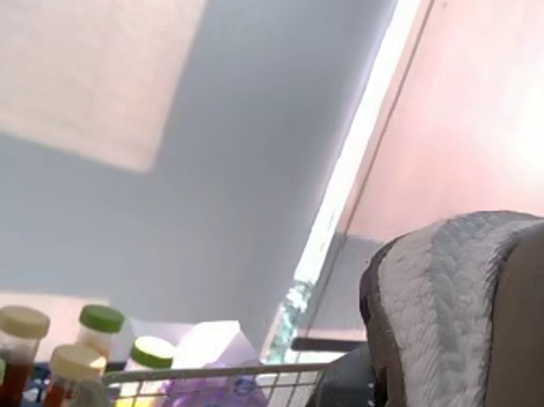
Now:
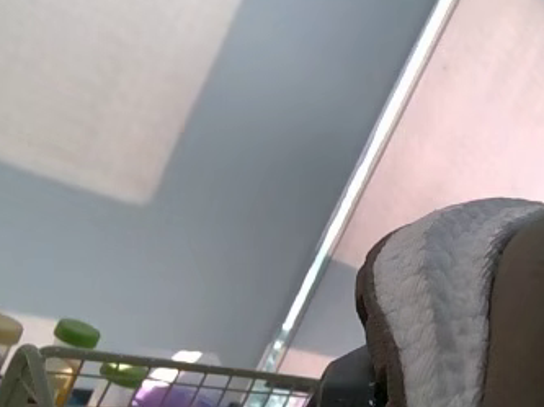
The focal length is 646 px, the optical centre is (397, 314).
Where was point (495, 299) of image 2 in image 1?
on the gripper
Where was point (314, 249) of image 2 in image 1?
[320, 201]
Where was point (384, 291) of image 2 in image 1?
on the gripper
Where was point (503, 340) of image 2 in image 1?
on the gripper
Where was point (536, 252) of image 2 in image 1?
on the gripper
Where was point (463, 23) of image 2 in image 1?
out of view
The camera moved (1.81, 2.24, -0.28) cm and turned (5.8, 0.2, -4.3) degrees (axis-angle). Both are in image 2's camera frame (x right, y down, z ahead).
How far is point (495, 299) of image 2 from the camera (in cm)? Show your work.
Match in image 1: it moves with the camera, so can't triangulate
Depth ~ 7.4 cm
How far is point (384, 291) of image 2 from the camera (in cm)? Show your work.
Match in image 1: it moves with the camera, so can't triangulate
Depth ~ 8.0 cm
